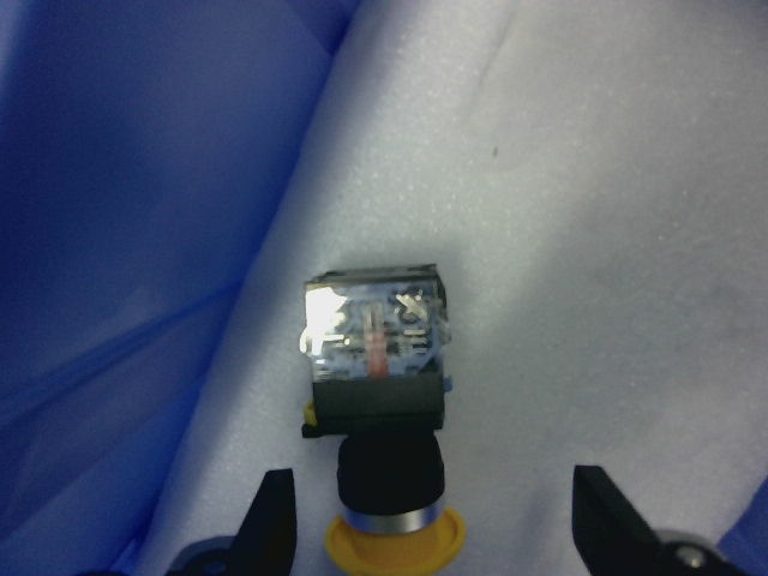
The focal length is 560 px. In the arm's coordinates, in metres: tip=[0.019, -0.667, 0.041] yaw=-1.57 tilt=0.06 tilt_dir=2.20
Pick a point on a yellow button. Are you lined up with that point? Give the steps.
Yellow button: pixel (399, 550)
Where the gripper would land: (430, 489)
Error right in the image ≈ -0.009 m
Error up in the image ≈ -0.008 m
Image right, in the arm's axes = (cos(yaw), sin(yaw)) = (cos(-1.57), sin(-1.57)) = (0.001, -1.000)
Image up, in the arm's axes = (-sin(yaw), cos(yaw)) = (1.000, 0.001)
Move = error right · image right + error up · image up = -0.009 · (0.001, -1.000) + (-0.008) · (1.000, 0.001) = (-0.008, 0.009) m
Target = tip + move = (0.019, -0.667) + (-0.008, 0.009) = (0.011, -0.658) m
Distance to move = √((-0.008)² + 0.009²) = 0.012 m
Lined up (within 0.02 m)? 0.012 < 0.02, so yes
